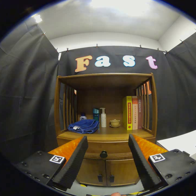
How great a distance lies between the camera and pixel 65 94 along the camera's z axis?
0.619 metres

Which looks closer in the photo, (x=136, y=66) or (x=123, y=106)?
(x=123, y=106)

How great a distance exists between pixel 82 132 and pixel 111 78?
17.68 inches

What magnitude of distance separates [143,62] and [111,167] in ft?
5.869

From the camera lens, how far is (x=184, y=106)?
1.001m

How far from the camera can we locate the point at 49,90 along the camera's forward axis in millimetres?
1152

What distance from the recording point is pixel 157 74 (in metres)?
1.286

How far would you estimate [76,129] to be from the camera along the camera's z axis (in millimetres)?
551

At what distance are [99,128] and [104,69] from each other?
113.2 centimetres

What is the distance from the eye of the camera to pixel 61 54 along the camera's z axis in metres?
1.652

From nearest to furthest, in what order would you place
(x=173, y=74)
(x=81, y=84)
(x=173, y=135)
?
(x=81, y=84), (x=173, y=135), (x=173, y=74)

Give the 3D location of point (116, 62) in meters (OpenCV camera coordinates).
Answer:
(0.305, -0.739, 1.457)

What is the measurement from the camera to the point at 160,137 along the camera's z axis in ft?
3.358

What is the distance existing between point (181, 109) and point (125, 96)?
121.5cm

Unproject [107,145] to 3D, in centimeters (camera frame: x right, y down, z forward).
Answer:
(4.5, 29.0, 40.5)

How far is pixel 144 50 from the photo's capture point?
1.463 m

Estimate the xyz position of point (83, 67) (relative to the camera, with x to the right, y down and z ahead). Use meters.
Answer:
(-0.266, -0.631, 1.530)

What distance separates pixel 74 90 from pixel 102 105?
1.016 ft

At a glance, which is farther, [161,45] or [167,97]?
[161,45]

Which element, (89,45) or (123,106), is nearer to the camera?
(123,106)

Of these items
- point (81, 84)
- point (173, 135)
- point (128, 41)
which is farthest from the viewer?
point (128, 41)

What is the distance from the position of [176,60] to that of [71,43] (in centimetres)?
248.7

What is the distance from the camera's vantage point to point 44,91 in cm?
104.0
